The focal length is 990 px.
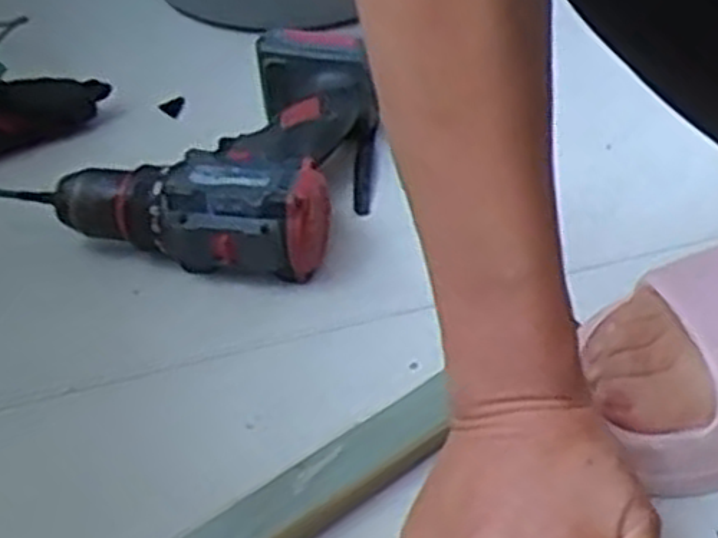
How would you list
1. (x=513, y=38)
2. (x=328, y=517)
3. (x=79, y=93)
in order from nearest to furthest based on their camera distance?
(x=513, y=38) → (x=328, y=517) → (x=79, y=93)

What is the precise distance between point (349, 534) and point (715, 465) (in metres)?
0.167

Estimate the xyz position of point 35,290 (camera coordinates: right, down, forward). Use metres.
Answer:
(-0.173, 0.012, 0.566)

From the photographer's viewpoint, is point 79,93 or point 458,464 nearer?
point 458,464

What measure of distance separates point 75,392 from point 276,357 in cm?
9.7

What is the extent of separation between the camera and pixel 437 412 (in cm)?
45.7

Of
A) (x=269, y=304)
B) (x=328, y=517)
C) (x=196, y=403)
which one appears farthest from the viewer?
(x=269, y=304)

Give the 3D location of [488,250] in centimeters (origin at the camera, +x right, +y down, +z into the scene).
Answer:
(4.5, -0.7, 34.5)

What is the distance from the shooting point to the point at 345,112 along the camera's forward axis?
2.070ft

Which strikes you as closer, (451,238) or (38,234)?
(451,238)

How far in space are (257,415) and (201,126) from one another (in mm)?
310

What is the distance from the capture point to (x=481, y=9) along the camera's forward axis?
12.41 inches

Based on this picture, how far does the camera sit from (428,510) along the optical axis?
352mm

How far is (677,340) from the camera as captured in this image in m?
0.449

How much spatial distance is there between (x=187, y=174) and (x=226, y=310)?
0.076 m

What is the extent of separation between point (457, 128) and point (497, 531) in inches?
5.39

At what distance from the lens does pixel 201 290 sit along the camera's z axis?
56.2 centimetres

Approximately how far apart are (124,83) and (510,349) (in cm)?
44.8

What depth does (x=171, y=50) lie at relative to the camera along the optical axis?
0.775 meters

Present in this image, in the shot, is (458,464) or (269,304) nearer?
(458,464)

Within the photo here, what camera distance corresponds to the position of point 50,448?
0.483m

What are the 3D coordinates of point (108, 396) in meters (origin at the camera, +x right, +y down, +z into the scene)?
(-0.121, 0.063, 0.507)

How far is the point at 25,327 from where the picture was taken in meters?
0.540
